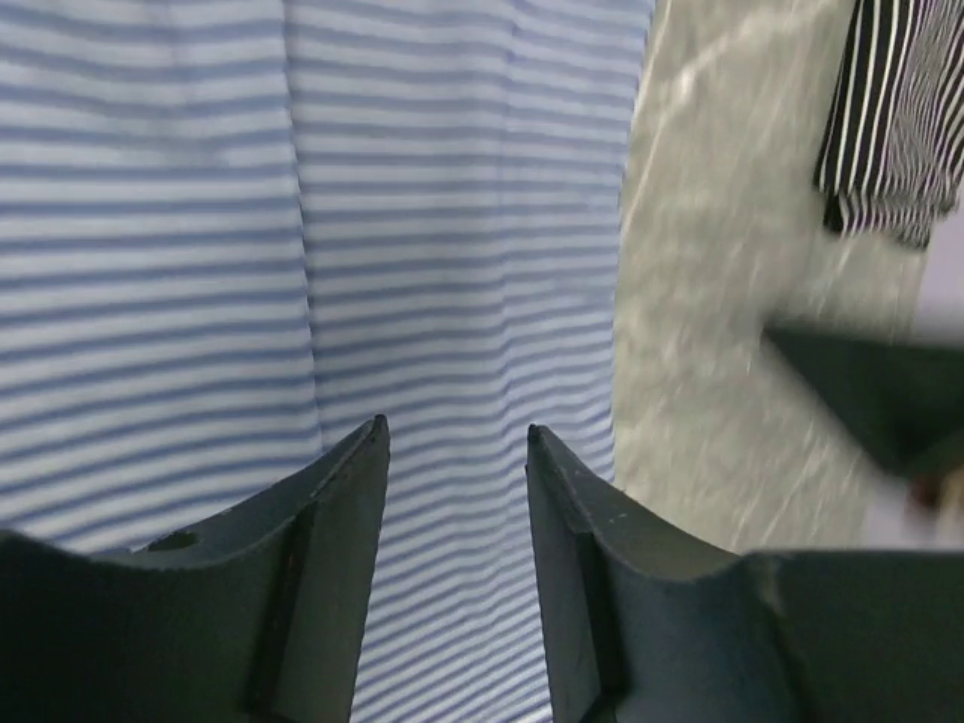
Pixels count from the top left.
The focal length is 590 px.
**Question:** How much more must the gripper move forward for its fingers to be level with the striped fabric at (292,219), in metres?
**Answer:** 0.084

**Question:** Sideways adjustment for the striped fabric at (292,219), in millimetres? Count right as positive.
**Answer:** -59

